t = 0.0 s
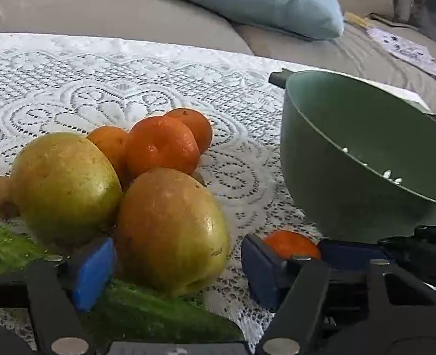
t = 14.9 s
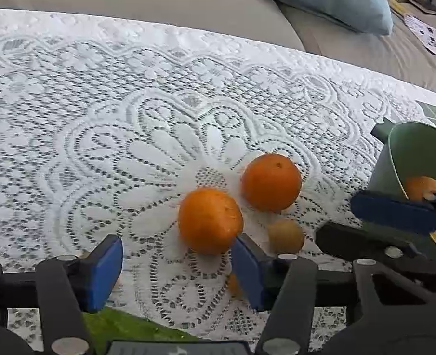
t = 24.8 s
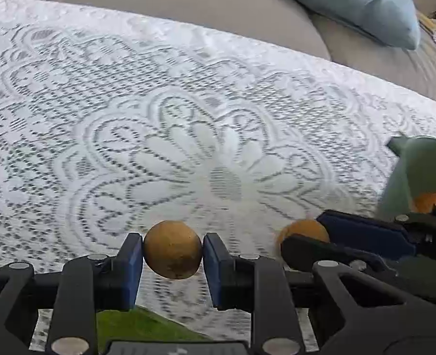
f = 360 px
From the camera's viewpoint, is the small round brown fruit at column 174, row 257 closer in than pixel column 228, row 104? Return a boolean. True
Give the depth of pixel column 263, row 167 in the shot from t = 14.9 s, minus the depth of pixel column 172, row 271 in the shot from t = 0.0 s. 0.109 m
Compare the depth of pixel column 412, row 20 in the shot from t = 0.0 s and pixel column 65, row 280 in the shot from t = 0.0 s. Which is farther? Pixel column 412, row 20 in the shot from t = 0.0 s
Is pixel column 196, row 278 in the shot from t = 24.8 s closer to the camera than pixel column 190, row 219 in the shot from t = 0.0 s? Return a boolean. False
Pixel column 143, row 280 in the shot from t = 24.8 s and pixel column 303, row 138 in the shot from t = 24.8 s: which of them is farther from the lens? Pixel column 303, row 138 in the shot from t = 24.8 s
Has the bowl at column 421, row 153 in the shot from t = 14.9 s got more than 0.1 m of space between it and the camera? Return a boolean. True
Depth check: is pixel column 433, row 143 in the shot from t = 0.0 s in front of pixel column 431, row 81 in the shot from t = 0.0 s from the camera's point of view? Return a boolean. True
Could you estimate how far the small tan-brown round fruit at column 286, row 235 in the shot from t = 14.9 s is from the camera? 0.256 m
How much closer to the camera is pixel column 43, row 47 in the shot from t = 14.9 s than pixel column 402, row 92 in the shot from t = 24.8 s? 0.230 m
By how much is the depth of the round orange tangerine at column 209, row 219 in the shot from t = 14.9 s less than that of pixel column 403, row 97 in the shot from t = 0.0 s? 0.456 m
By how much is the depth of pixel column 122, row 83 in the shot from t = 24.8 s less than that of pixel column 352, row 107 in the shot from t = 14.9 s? 0.131 m
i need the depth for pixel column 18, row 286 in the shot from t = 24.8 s 0.080 m
